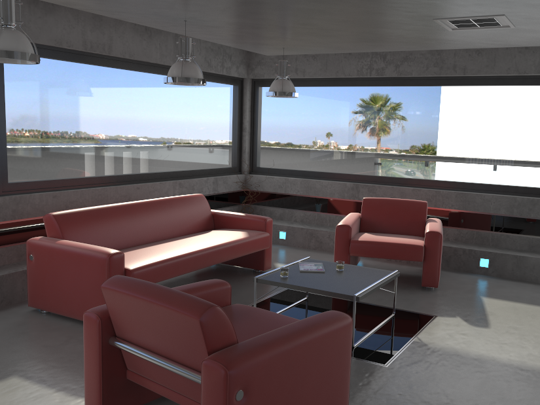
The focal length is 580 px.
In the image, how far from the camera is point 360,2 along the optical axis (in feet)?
14.0

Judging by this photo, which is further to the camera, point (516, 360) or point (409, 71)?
point (409, 71)

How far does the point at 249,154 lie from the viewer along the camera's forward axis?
9282 millimetres

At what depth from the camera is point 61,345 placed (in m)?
4.49

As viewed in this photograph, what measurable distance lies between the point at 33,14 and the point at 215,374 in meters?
4.59

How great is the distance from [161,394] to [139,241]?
3.02 metres

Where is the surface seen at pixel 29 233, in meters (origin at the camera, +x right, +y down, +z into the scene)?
(-2.43, 0.32, 5.94)

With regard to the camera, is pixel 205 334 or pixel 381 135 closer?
pixel 205 334

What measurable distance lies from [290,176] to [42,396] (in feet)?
19.1

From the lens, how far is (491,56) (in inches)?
283

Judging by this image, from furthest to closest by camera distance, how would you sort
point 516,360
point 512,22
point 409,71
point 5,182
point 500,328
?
point 409,71
point 5,182
point 500,328
point 512,22
point 516,360

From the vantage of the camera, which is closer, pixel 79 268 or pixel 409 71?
pixel 79 268

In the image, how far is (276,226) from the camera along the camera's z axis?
859cm

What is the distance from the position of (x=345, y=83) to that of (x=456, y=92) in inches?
62.6

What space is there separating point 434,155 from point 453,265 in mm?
1561

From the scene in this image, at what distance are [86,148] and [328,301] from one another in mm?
3227

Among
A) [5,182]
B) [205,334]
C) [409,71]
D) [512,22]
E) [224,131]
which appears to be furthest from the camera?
[224,131]

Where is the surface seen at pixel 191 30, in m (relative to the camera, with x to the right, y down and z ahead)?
(-0.78, -1.71, 5.84)

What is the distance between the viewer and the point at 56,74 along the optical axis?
6232 millimetres

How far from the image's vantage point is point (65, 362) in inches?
164

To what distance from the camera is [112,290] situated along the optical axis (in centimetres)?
308

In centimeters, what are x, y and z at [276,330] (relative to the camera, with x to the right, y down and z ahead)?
(3, 66, 298)

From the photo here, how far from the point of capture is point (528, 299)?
6.05 m
